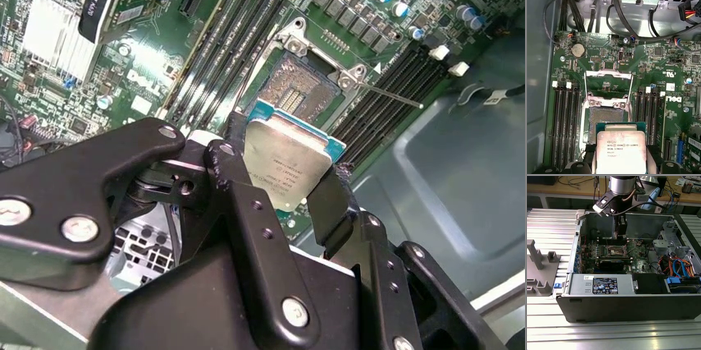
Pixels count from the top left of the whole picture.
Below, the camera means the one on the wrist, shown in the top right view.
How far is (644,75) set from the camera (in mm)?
266

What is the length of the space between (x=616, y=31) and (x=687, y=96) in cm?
15.2

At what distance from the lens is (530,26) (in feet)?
0.632

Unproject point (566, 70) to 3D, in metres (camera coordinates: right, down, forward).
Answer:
(-0.073, -0.026, 0.264)

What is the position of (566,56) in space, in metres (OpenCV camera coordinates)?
(-0.074, -0.047, 0.265)

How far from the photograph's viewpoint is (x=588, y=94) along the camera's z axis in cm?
26.1

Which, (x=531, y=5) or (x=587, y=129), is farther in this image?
(x=587, y=129)

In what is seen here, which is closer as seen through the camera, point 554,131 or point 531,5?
point 531,5

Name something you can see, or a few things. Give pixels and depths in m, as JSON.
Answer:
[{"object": "cpu", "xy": [621, 154], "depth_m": 0.146}]

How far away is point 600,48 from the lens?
26.5 cm

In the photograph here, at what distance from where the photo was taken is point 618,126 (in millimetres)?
154

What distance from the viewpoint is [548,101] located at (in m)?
0.262

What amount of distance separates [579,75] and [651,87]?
112mm

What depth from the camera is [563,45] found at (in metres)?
0.265

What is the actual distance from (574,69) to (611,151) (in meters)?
0.157

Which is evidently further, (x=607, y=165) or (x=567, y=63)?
(x=567, y=63)

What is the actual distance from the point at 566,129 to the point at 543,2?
181mm

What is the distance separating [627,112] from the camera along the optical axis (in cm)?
26.1
